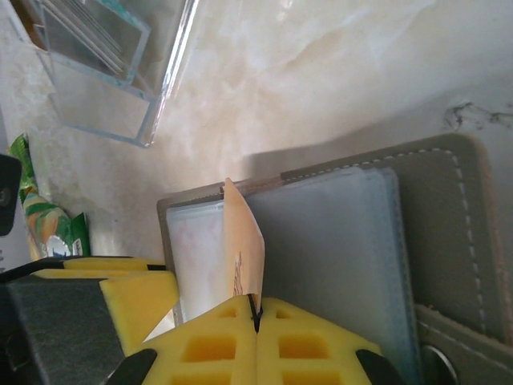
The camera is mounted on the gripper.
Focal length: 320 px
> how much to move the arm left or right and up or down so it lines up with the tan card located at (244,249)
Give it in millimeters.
4mm left, then 12mm up.
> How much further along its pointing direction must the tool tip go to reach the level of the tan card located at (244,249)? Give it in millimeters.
17mm.
